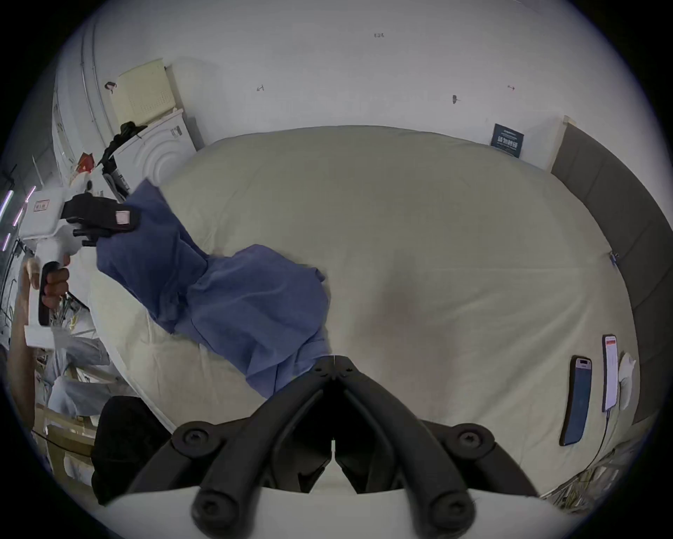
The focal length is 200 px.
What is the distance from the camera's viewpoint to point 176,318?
0.236 meters

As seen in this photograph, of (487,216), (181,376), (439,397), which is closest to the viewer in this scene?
(439,397)

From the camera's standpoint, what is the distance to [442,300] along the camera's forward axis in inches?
9.48

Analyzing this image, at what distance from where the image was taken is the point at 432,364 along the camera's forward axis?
0.647ft

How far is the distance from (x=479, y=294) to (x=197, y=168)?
1086mm

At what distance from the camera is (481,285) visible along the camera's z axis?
0.802ft

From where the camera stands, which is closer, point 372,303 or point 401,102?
point 372,303

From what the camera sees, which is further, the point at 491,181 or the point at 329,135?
the point at 329,135

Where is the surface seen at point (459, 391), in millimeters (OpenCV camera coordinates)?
(141, 139, 172)

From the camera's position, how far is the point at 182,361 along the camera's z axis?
0.215 metres

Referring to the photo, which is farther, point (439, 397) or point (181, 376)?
point (181, 376)

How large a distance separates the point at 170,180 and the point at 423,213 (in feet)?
3.649

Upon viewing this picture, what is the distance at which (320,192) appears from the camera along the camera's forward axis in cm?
40.7

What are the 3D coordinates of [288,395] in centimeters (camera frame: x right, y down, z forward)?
(-1.9, 4.8, 6.6)

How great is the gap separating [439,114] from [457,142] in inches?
8.04

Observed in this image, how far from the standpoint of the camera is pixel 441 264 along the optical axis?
0.898 ft

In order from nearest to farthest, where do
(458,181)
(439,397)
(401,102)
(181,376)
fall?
(439,397), (181,376), (458,181), (401,102)

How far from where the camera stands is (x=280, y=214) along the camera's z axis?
14.78 inches

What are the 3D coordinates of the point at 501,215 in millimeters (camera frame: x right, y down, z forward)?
(357, -117, 324)

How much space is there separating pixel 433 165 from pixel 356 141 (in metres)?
0.296

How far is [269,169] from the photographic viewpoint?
51.8 cm

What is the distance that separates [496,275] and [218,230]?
528 millimetres

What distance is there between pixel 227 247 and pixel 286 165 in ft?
1.069
